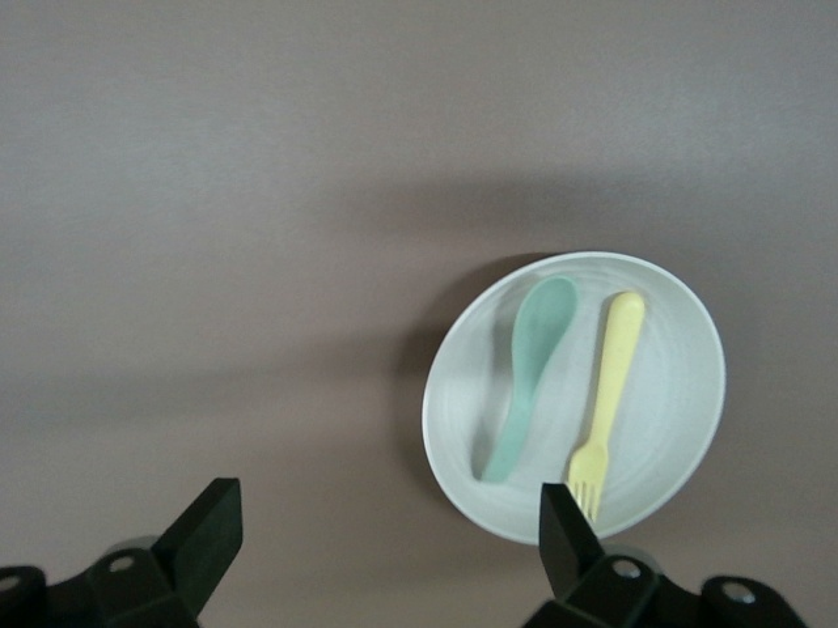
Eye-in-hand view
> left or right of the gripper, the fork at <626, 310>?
Right
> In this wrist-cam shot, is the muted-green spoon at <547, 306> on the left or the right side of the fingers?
Right
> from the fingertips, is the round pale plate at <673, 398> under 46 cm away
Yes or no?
Yes
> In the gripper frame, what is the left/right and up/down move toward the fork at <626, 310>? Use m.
0.139 m to the right and 0.054 m up
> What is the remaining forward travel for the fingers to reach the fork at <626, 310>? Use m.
0.161 m
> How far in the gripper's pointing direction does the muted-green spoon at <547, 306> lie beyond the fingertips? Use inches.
5.8 in
